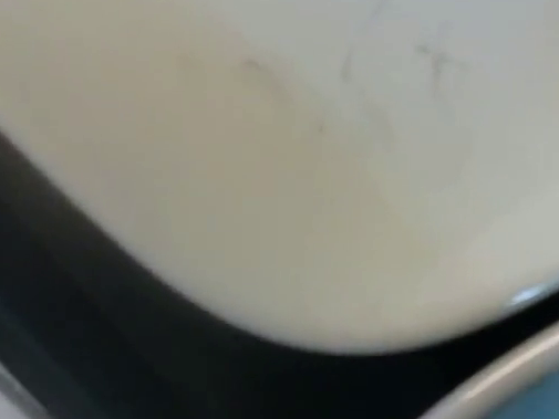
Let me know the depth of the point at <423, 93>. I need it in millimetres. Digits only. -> 130
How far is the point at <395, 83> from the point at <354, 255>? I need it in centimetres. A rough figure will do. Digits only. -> 2
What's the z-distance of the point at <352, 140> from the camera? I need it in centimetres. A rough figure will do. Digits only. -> 13
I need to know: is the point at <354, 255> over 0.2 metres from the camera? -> No.
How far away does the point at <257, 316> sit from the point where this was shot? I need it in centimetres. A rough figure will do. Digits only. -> 13
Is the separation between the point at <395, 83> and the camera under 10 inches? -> Yes.
